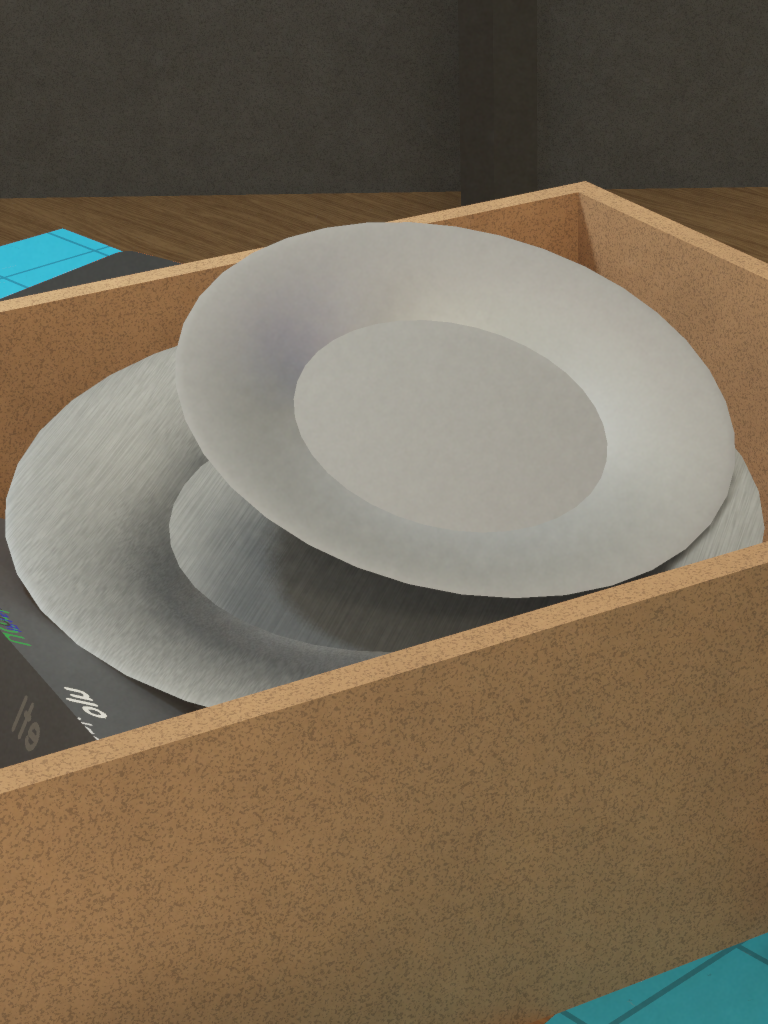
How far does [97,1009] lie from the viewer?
0.555 m

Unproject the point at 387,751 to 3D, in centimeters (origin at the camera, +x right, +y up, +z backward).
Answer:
(0.1, -5.9, -57.0)

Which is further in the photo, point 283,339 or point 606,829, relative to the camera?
point 283,339

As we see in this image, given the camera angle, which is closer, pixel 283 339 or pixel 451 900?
pixel 451 900

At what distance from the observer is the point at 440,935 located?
0.602 m

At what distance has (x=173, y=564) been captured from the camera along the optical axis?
0.708m

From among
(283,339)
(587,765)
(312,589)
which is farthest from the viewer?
(283,339)

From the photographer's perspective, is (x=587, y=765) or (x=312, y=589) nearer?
(x=587, y=765)

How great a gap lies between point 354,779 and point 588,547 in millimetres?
161

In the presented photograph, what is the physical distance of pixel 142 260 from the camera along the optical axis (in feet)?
3.864

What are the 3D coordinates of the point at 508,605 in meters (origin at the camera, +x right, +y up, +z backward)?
(0.037, -0.028, -0.693)

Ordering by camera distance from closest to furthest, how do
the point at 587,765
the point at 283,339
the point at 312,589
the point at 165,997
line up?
the point at 165,997
the point at 587,765
the point at 312,589
the point at 283,339

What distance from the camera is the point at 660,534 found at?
2.327ft

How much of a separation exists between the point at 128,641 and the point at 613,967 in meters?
0.163

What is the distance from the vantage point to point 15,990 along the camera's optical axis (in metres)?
0.541

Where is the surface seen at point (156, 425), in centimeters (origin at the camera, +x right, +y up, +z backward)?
(-7.5, 2.8, -76.3)

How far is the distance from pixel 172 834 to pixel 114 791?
2.1cm

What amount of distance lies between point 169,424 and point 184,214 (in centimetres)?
259.0

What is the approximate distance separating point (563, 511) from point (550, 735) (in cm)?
14.2

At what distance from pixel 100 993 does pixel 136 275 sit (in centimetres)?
33.7

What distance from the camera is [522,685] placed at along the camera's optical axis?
1.916 feet

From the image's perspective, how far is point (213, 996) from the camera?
572mm

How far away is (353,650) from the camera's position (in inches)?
26.53
